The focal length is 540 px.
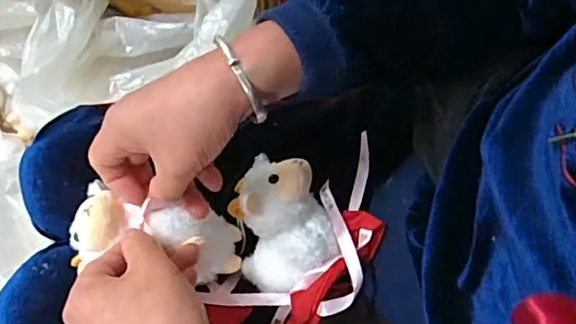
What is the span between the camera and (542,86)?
0.295 m

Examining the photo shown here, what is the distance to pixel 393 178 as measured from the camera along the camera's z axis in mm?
435

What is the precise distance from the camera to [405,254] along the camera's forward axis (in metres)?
0.396

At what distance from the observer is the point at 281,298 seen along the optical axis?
1.358 ft

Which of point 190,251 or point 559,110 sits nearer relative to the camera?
point 559,110

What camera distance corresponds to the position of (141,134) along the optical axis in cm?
33.6

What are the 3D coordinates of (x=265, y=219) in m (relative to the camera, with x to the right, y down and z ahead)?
(-0.017, 0.043, 0.402)

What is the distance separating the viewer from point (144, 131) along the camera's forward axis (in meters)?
0.334

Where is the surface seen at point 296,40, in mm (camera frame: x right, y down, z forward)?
(5, -75, 329)

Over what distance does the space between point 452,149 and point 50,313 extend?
308 mm

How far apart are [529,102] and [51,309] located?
1.132ft

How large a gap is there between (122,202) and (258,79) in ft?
0.471

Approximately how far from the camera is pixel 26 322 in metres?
0.381

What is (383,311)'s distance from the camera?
1.331 ft

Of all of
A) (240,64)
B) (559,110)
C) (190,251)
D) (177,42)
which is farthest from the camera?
(177,42)

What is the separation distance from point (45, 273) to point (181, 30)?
0.388 m

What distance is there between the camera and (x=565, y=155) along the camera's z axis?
256mm

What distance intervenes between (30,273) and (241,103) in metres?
0.219

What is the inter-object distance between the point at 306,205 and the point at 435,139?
108 mm

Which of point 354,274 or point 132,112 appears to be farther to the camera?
point 354,274

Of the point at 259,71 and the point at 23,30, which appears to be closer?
the point at 259,71

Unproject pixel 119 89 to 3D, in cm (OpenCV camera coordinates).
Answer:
(-21.4, -9.2, 68.4)

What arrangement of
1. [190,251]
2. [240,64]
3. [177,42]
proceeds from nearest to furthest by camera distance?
[240,64], [190,251], [177,42]
